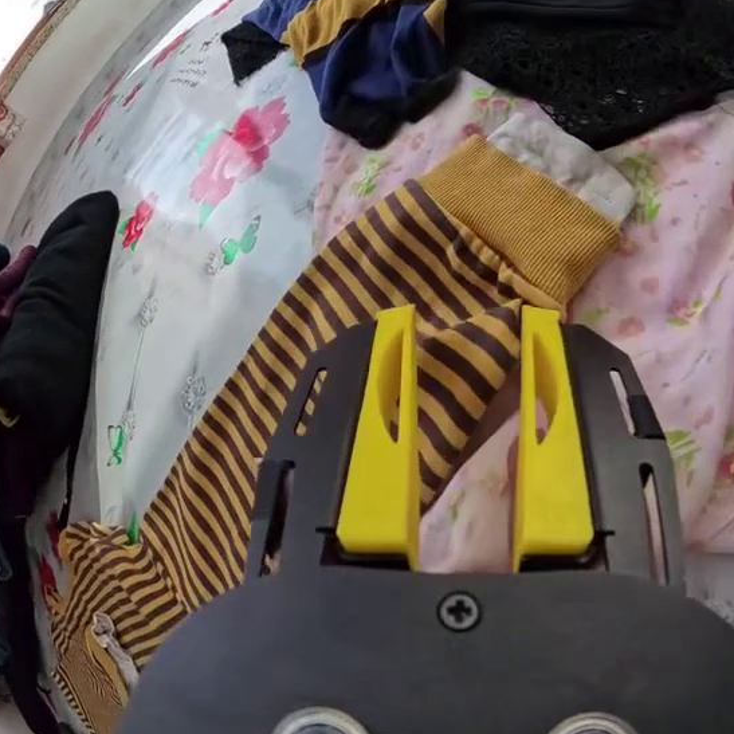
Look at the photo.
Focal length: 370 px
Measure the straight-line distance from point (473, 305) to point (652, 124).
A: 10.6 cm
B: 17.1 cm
B
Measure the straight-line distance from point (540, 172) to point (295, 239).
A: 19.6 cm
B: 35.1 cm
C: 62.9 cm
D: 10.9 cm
A
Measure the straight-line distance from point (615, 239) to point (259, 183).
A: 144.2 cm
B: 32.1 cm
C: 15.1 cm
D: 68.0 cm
B
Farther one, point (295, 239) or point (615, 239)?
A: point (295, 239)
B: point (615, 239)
A
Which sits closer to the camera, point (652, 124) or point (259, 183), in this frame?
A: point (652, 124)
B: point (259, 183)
A
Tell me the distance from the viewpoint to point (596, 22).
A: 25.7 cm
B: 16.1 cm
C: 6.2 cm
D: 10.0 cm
B
